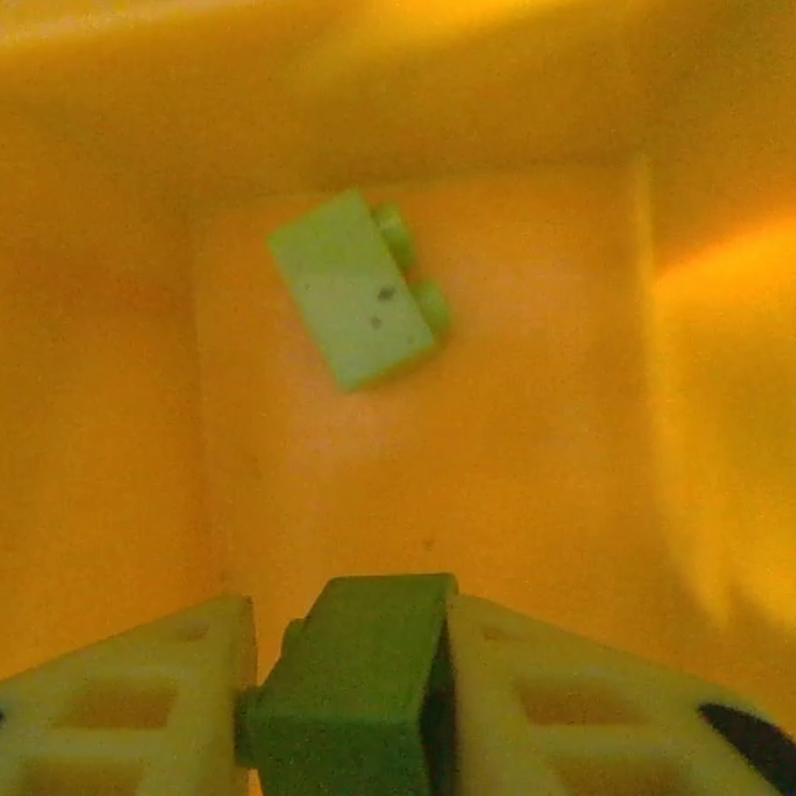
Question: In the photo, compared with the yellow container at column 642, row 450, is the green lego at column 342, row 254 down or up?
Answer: up

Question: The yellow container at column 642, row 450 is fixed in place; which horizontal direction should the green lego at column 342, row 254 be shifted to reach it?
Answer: right

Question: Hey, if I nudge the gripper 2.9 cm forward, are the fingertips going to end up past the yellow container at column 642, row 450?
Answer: no

